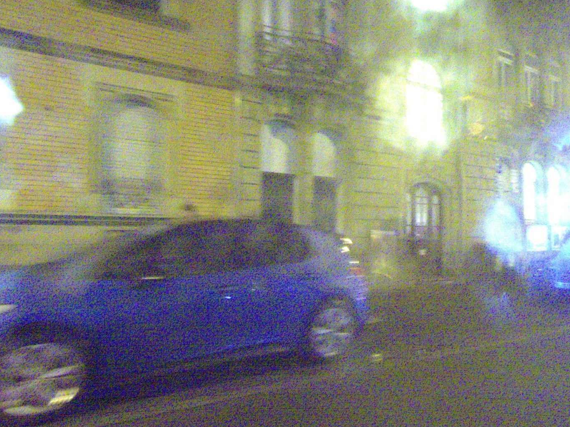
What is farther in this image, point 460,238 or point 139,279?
point 460,238

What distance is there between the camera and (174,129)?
7566mm

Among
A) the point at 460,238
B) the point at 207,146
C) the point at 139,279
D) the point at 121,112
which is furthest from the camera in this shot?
the point at 460,238

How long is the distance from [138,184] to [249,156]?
84.5 inches

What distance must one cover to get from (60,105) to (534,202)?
1386cm

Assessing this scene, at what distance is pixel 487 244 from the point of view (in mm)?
10846

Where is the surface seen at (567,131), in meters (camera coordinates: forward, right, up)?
(13.90, 9.69, 2.69)

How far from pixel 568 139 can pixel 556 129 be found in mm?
884

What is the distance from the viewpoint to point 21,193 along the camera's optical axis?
642 cm

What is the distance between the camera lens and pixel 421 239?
11.0 m

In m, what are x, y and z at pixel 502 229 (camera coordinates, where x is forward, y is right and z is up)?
(11.47, 6.16, -0.44)

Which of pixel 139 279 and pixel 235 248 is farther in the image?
pixel 235 248

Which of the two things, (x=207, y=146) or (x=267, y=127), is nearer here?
(x=207, y=146)

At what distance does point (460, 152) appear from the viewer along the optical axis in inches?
448

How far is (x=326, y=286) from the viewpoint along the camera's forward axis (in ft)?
14.5

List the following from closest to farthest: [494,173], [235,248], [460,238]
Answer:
[235,248]
[494,173]
[460,238]

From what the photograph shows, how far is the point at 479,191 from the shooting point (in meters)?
11.7

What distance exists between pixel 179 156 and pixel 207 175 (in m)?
0.59

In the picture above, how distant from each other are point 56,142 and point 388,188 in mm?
7037

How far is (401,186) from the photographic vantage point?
34.0 feet

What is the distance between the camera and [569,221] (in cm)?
1201

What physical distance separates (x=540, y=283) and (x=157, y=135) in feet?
26.9

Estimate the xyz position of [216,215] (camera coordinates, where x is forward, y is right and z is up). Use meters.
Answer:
(7.81, -1.30, -0.04)
